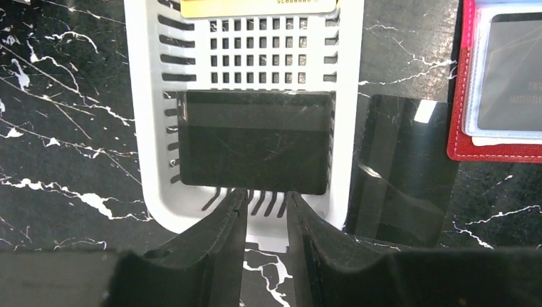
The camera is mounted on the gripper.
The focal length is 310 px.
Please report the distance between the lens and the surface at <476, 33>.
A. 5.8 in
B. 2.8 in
A. 5.8 in
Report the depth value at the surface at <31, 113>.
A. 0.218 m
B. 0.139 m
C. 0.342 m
A. 0.218 m
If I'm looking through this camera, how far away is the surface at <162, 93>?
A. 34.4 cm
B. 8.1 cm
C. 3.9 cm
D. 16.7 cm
D. 16.7 cm
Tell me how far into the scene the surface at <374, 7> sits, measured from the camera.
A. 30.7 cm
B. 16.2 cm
B. 16.2 cm
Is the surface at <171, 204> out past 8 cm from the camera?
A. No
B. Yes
B. Yes
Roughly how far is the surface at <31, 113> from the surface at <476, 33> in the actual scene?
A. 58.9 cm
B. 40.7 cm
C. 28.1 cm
C. 28.1 cm
